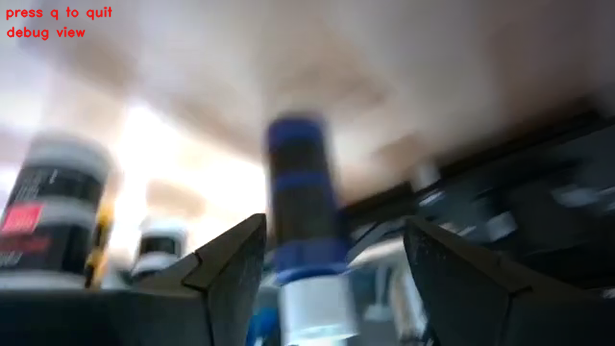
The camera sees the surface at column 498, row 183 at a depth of 196 mm.
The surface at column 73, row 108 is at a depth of 133 mm.
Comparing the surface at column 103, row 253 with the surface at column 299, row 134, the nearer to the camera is the surface at column 299, row 134.
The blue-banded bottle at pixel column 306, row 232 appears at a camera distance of 128 mm.
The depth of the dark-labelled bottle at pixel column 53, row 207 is 131 mm.
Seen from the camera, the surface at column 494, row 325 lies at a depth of 62 mm.
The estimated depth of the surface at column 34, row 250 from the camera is 122 mm.
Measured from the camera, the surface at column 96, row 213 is 147 mm away.
